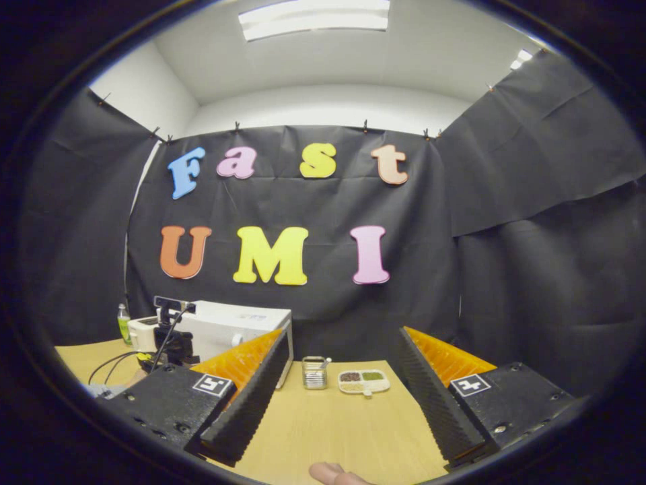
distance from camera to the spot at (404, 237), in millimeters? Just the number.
1054
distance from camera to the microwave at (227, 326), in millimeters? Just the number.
585
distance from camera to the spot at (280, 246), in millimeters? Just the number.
1060
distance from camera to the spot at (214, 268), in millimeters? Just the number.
1017
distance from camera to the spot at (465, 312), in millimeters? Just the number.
837
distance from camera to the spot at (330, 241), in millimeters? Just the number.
1073
